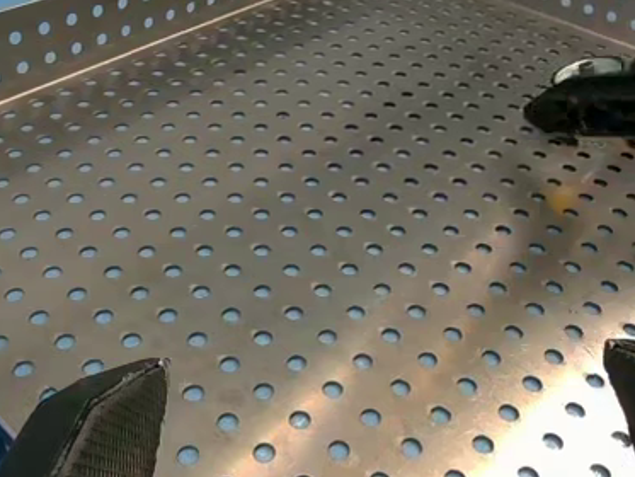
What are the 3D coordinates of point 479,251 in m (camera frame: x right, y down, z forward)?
(0.069, 0.006, 0.288)

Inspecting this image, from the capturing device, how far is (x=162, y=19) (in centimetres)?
40.2

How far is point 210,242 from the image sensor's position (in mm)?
283

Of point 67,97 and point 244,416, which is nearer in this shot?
point 244,416

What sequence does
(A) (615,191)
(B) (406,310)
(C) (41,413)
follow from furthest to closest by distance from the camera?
1. (A) (615,191)
2. (B) (406,310)
3. (C) (41,413)

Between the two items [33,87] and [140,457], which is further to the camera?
[33,87]

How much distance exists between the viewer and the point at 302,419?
0.221 metres

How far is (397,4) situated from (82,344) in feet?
1.085

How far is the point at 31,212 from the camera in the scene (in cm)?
28.8

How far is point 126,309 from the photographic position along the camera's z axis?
0.254m

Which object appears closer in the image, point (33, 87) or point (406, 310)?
point (406, 310)

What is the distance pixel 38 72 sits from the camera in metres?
0.360

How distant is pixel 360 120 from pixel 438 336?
5.76 inches

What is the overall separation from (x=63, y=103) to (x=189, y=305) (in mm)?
160

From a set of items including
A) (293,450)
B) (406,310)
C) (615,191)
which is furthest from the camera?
(615,191)

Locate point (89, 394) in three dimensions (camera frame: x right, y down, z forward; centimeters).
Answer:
(-2.9, 2.0, 8.4)

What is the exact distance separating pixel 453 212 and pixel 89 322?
0.163 m

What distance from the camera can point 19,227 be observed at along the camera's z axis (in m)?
0.282

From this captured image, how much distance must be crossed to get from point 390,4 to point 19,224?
29.6cm

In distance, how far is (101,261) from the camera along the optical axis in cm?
27.0

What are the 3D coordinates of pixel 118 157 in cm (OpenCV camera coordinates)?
(-9.4, -3.8, 32.0)

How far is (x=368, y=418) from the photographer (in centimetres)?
22.4

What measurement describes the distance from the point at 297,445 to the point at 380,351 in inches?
1.94
